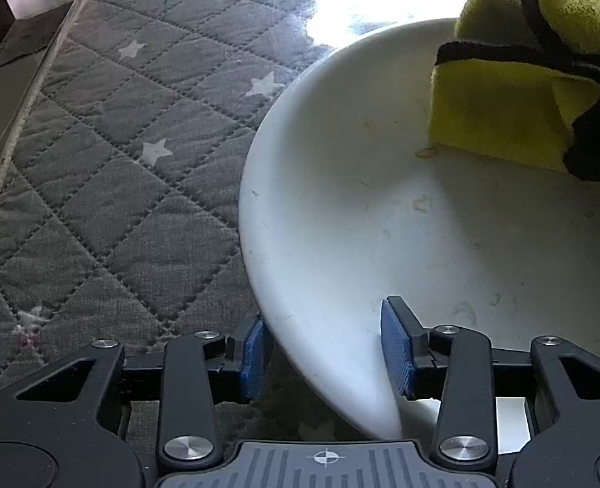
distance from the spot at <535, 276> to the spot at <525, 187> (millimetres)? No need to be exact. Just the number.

47

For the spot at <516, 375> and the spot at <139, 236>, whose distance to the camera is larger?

spot at <139, 236>

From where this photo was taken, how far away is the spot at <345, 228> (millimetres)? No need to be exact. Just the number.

194

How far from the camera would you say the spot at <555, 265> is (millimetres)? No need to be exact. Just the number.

178

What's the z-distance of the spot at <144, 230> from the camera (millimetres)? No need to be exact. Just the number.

220

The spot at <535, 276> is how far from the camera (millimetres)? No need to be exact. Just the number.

177

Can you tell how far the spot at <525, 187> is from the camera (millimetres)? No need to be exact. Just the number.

201

